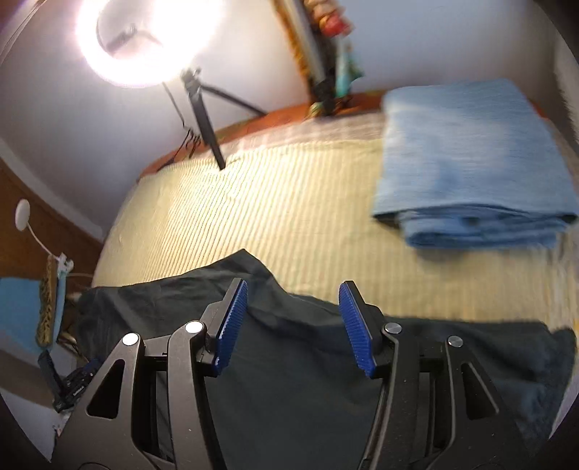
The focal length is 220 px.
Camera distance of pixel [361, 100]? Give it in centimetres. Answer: 35.0 centimetres.
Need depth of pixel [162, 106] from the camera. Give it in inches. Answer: 15.7 inches.
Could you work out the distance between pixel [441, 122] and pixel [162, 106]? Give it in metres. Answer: 0.538 metres.
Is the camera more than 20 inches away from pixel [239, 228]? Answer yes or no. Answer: No.
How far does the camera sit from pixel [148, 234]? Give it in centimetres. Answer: 38.5 centimetres.
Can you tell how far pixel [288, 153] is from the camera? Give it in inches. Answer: 13.2 inches.
